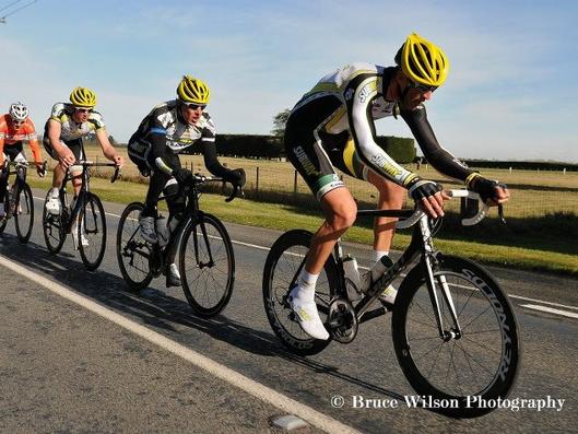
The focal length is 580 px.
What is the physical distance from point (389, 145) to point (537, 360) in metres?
57.8

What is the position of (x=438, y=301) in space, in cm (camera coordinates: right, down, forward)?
(84, 47, 329)

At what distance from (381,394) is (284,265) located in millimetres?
1240

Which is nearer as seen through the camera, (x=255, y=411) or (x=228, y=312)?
(x=255, y=411)

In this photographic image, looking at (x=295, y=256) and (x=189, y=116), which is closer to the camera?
(x=295, y=256)

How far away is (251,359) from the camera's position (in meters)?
4.16

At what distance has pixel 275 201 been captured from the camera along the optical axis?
883 inches

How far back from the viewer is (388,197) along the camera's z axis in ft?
13.8

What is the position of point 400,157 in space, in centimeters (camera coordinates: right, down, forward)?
(1115, -591, 5856)

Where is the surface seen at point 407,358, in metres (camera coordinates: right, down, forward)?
(0.71, 0.85, 3.51)

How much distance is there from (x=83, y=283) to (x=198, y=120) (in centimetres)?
229

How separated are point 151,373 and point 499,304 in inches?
87.5

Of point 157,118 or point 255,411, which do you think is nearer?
point 255,411

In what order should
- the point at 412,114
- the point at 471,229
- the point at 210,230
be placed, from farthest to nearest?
the point at 471,229 > the point at 210,230 > the point at 412,114

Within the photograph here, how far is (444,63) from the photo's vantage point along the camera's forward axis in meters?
3.32

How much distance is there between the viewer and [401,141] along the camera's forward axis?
64936 mm

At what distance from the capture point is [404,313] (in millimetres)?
3494

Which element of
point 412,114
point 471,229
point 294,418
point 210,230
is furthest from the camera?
point 471,229

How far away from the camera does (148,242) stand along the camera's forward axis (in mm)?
5882

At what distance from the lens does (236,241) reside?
1063cm

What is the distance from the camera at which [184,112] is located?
17.9ft

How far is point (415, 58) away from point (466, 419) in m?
2.03

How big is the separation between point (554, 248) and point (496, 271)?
6.47m
